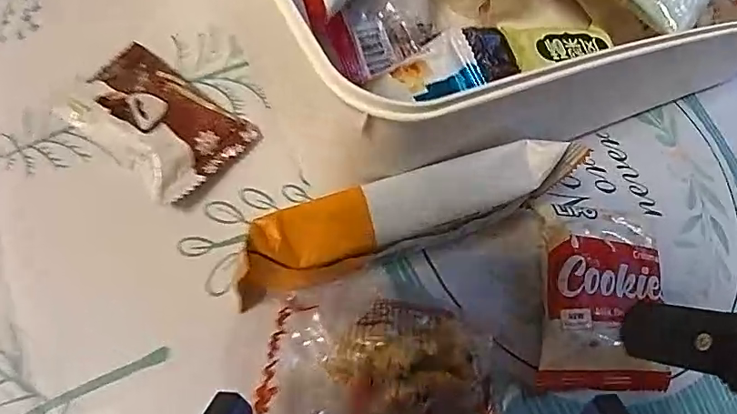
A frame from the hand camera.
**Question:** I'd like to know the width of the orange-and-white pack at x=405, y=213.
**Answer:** It's about 2.3 centimeters across.

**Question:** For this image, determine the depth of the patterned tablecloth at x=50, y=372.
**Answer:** Its depth is about 17.5 centimeters.

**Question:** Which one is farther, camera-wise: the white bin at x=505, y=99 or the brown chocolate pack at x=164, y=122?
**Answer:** The brown chocolate pack lies farther out.

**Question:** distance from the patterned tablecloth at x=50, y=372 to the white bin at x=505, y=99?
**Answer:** 18.5 centimeters or so.

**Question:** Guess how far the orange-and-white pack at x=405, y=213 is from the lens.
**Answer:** It's roughly 18.0 centimeters from the lens.

